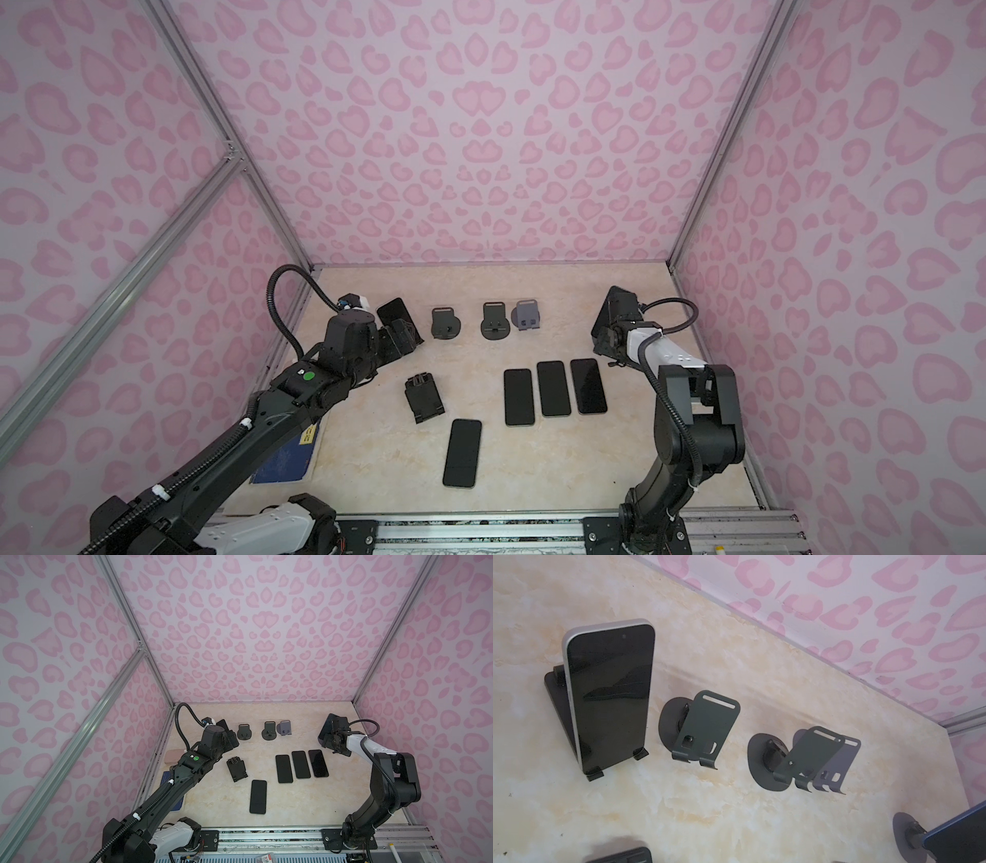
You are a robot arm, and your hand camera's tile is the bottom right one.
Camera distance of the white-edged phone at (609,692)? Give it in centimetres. About 20.8 centimetres
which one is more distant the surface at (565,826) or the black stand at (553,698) The black stand at (553,698)
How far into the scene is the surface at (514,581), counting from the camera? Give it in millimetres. About 297 millimetres
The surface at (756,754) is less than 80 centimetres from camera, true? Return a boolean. True
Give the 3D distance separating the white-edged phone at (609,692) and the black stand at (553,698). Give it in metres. About 0.115 metres
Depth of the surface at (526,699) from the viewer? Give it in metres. About 0.254 metres
